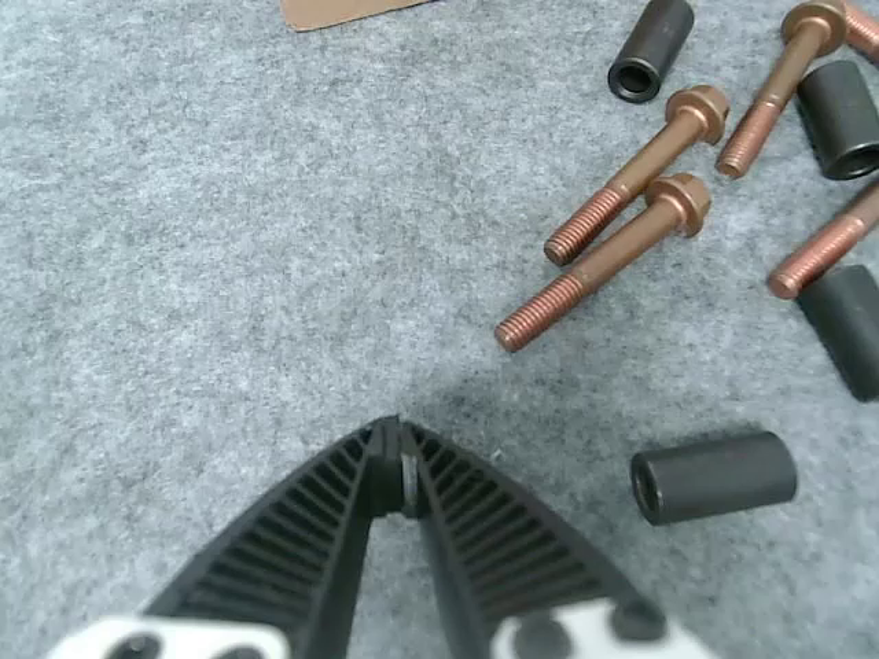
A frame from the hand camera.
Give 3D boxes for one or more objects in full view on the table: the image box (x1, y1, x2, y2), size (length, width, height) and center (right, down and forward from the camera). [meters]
- black cylindrical sleeve: [630, 432, 798, 526]; [0.035, 0.016, 0.017]; [0.066, 0.038, 0.154] m
- copper flange bolt: [494, 174, 710, 351]; [0.073, 0.017, 0.017]; [0.046, -0.018, 0.180] m
- copper flange bolt: [544, 85, 729, 266]; [0.075, 0.018, 0.017]; [0.059, -0.047, 0.192] m

